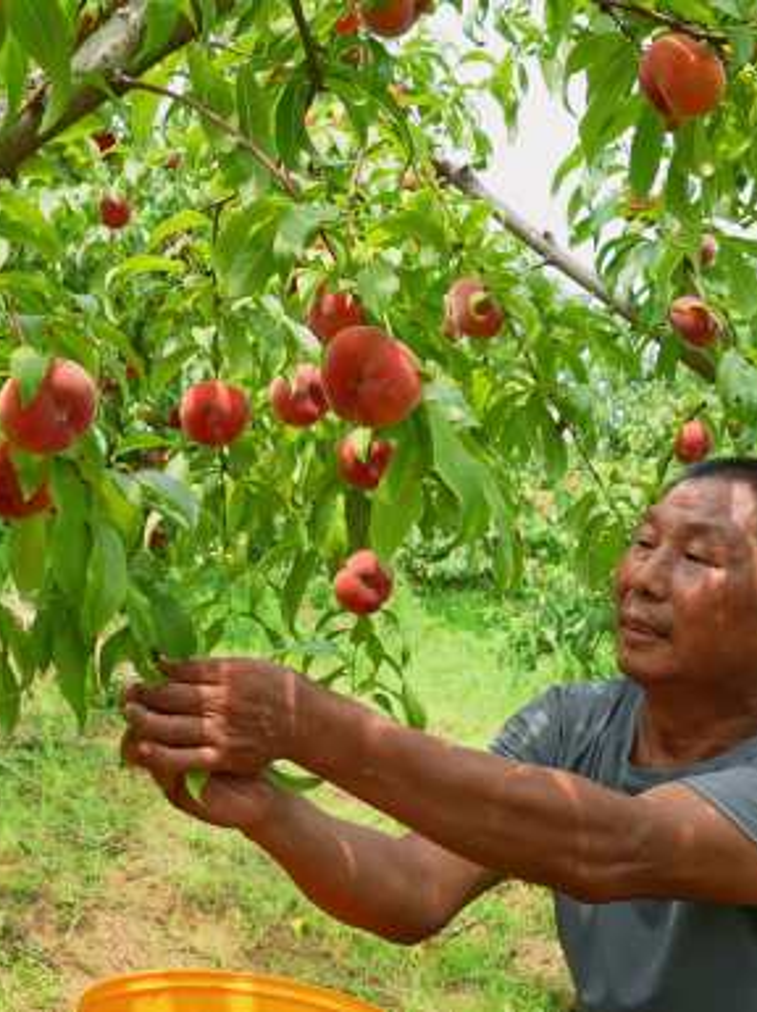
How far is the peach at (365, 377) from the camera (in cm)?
116.0
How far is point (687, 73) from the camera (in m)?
1.25
